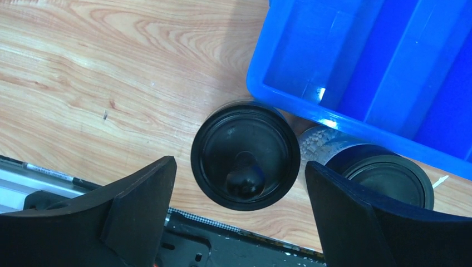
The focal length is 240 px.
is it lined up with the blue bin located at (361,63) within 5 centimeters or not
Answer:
no
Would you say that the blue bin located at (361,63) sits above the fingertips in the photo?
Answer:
yes
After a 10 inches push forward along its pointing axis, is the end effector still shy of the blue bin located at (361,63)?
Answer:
no
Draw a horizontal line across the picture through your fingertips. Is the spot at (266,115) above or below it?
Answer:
above
